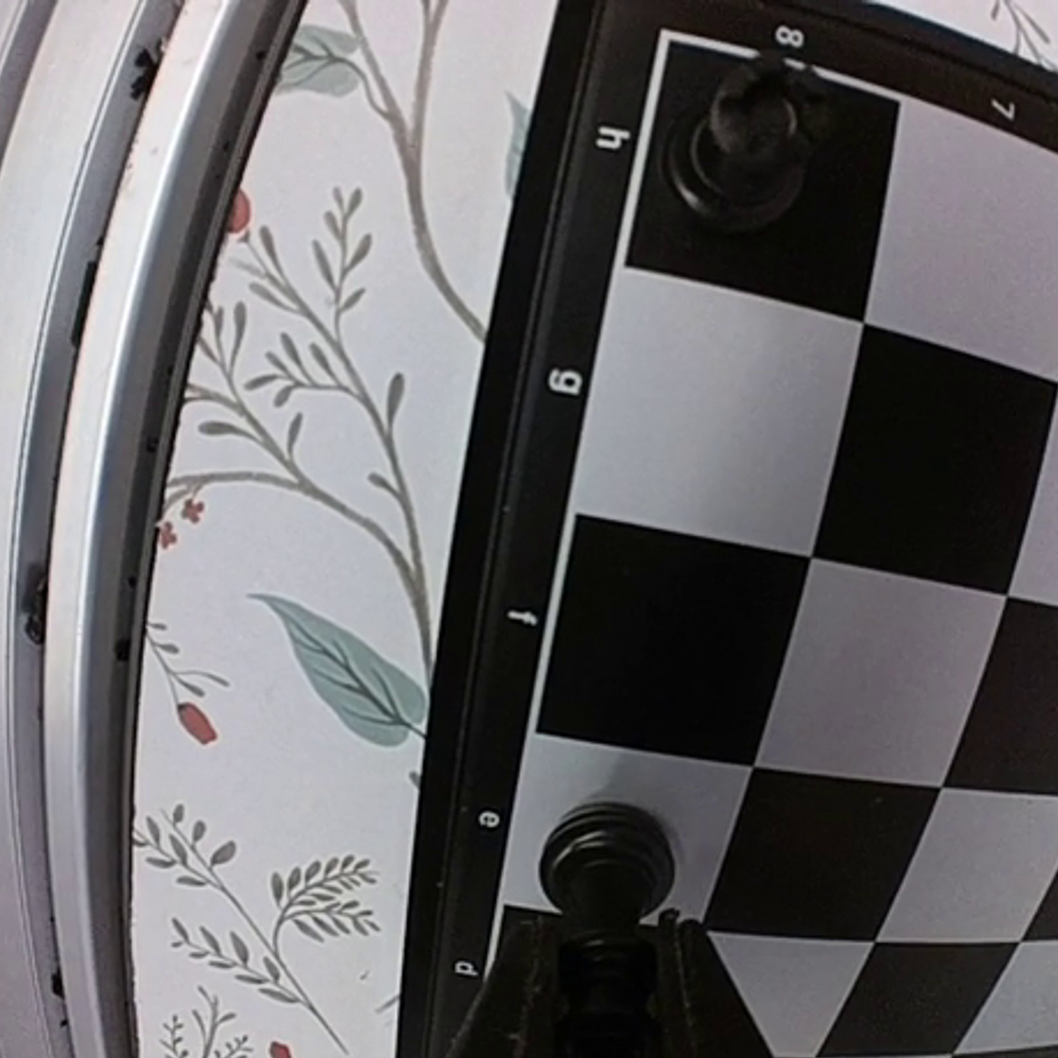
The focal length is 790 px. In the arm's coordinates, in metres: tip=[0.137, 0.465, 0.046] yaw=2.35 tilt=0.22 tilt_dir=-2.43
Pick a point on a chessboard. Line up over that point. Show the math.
Chessboard: at (895, 541)
Going straight down, the gripper lands at: (604, 867)
Error right in the image ~ 0.041 m
Error up in the image ~ 0.050 m
Image right, in the arm's axes = (cos(yaw), sin(yaw)) = (cos(2.35), sin(2.35)) = (-0.703, 0.711)
Image up, in the arm's axes = (-sin(yaw), cos(yaw)) = (-0.711, -0.703)
Move = error right * image right + error up * image up = 0.041 * (-0.703, 0.711) + 0.050 * (-0.711, -0.703) = (-0.064, -0.006) m
Target = tip + move = (0.137, 0.465) + (-0.064, -0.006) = (0.073, 0.459) m
Length of the move = sqrt((-0.064)**2 + (-0.006)**2) = 0.064 m
Lined up already (within 0.02 m)? 0.064 >= 0.02, so no
